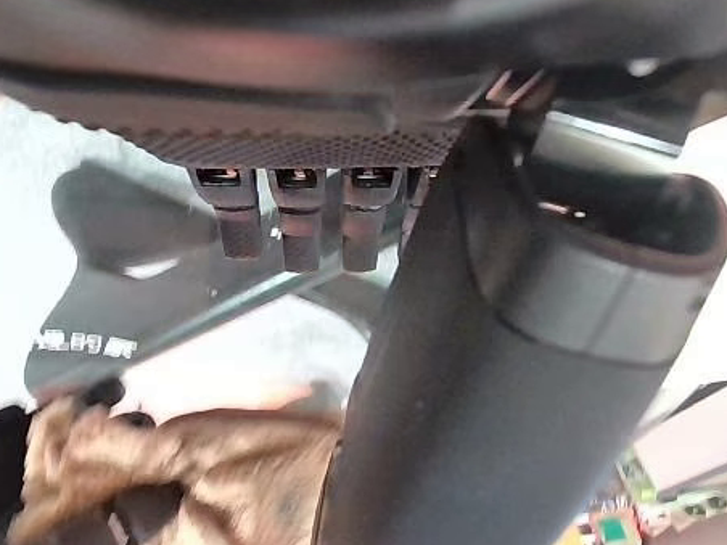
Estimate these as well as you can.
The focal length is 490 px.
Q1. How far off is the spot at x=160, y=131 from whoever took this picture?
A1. about 2.7 in

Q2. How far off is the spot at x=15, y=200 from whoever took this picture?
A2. about 24.6 in

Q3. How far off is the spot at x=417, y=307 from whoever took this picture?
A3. about 2.7 in

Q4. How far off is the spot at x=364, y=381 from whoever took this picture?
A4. about 3.2 in

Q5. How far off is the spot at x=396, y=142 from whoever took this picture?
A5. about 3.4 in

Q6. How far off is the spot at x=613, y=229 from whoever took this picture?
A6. about 2.5 in

